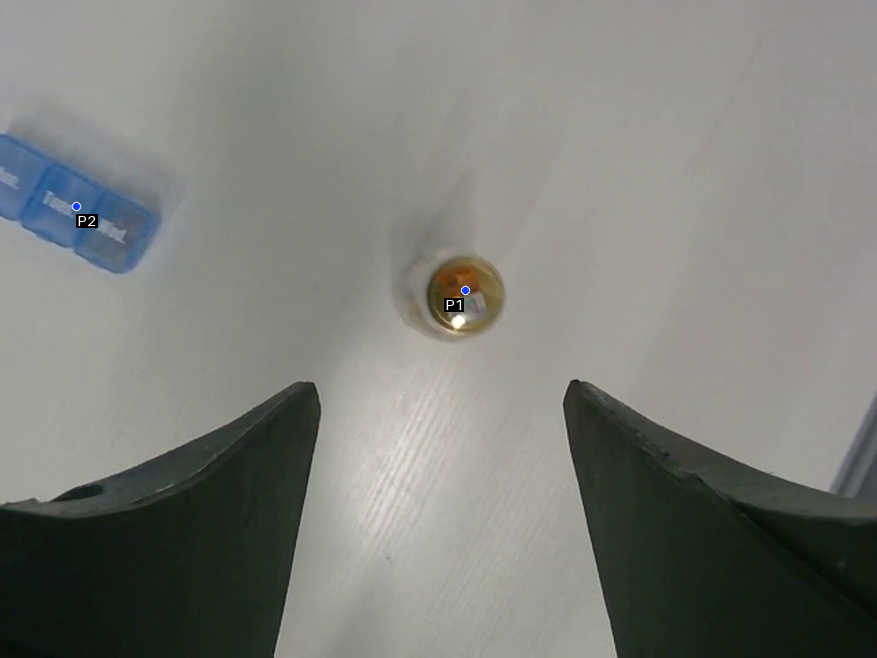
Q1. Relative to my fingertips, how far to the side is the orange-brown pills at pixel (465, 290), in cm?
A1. right 1.1

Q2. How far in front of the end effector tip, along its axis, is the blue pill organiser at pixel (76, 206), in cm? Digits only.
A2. 14.7

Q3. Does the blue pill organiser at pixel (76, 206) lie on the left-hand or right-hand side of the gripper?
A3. left

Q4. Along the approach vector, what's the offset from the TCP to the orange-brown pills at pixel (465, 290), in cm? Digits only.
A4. 8.9

